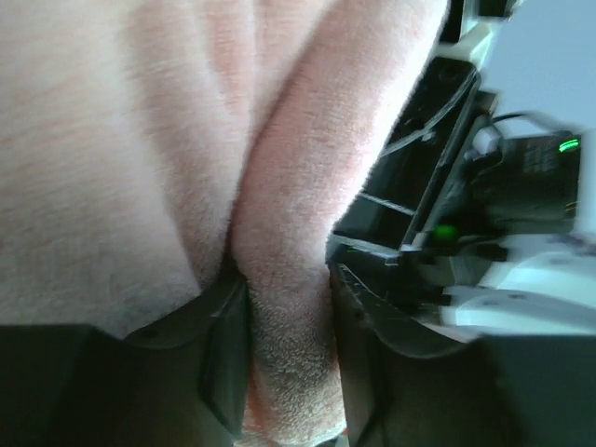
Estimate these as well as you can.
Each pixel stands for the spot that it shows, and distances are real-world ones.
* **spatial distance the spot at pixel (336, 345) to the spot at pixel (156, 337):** 78mm
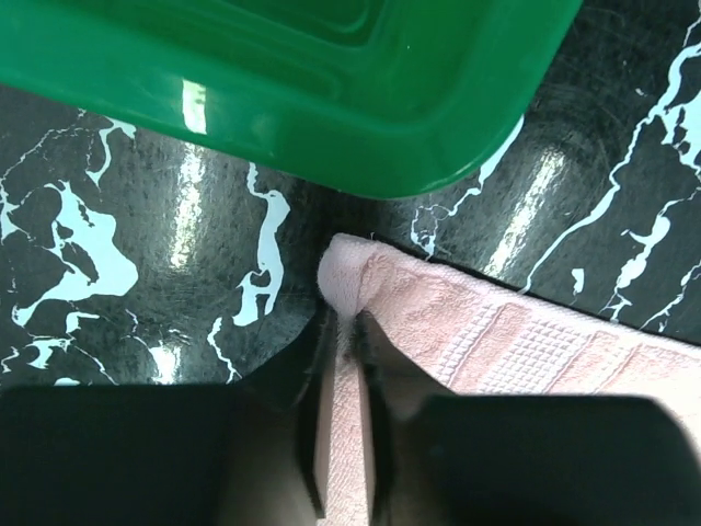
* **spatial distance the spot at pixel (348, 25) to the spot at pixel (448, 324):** 100mm
